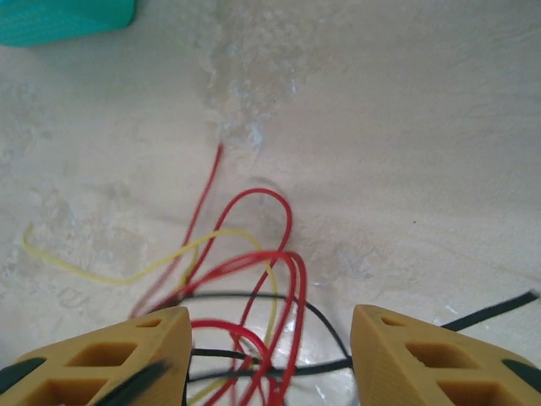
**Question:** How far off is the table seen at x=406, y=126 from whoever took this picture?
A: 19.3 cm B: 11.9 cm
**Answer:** A: 19.3 cm

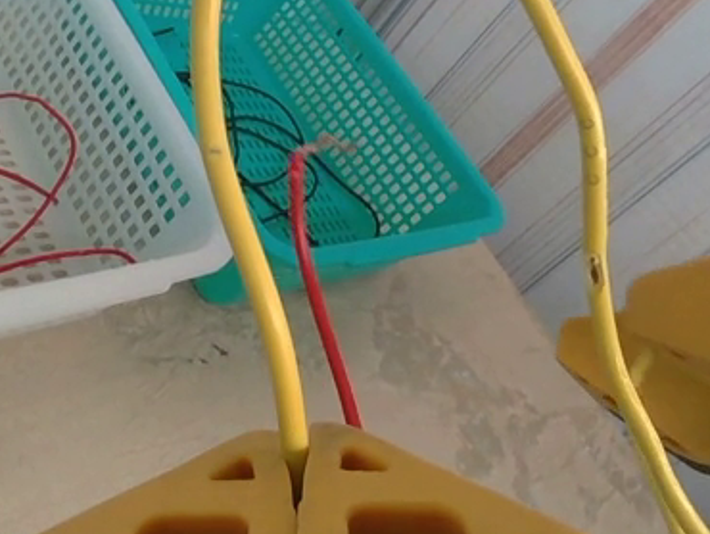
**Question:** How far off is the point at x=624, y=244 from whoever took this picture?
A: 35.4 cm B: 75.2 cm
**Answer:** B: 75.2 cm

